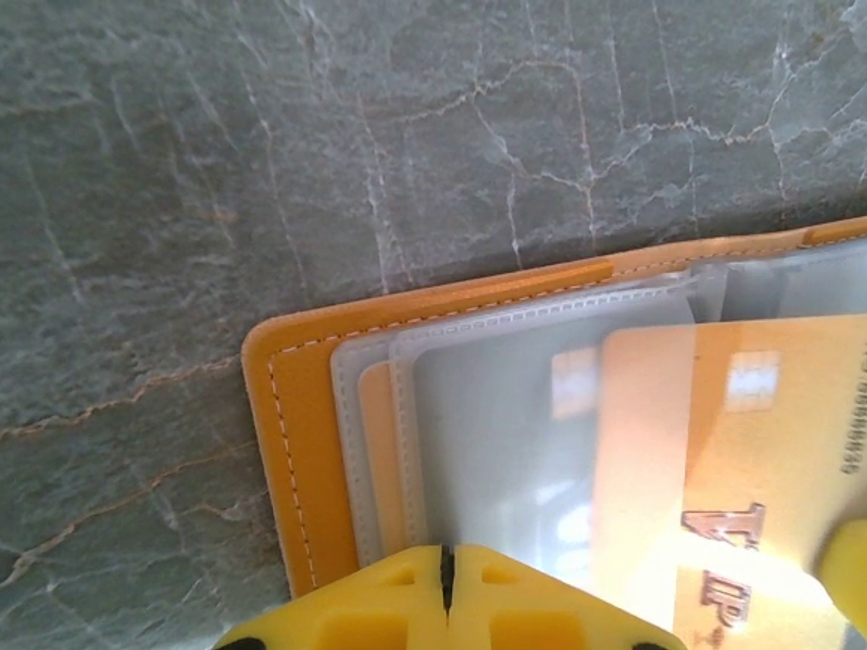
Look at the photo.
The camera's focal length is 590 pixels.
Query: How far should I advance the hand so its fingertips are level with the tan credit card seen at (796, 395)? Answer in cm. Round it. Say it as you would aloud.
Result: Two centimetres.
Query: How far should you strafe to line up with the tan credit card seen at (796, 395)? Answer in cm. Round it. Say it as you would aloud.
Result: Six centimetres right.
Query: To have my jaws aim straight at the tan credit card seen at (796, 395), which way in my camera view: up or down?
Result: Up.
